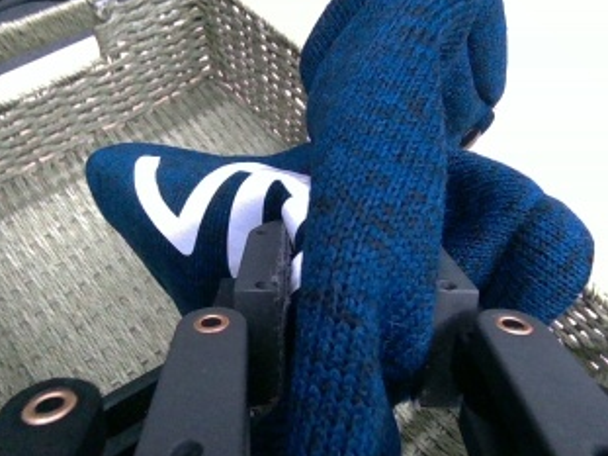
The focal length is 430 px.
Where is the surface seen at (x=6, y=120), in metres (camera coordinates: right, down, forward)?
(-0.216, -0.078, 0.304)

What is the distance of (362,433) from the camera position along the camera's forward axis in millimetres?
66

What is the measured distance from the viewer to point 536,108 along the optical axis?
423mm

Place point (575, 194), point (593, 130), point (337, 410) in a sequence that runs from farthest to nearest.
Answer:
1. point (593, 130)
2. point (575, 194)
3. point (337, 410)

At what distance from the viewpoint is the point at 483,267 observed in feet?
0.32

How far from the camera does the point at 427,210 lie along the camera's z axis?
0.08 m

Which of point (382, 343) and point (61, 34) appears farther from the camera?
point (61, 34)

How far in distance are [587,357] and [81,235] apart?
1.129 ft

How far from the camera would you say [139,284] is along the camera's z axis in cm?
30.7

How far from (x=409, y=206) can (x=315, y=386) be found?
0.03 meters

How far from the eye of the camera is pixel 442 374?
0.08 metres

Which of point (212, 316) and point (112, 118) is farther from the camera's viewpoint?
point (112, 118)

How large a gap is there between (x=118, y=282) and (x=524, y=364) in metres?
0.30

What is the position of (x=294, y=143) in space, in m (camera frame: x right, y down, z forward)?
(-0.008, -0.071, 0.358)

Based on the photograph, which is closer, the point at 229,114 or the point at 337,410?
the point at 337,410

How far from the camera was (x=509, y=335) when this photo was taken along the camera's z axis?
6.9cm

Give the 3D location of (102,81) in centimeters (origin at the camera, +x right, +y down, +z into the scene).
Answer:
(-15.9, -11.6, 33.2)

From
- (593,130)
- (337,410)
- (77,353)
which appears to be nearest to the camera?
(337,410)

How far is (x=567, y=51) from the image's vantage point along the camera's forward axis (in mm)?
469

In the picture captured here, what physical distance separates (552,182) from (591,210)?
0.04 meters

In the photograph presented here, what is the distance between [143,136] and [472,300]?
35.1 centimetres

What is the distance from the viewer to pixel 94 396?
0.06 meters
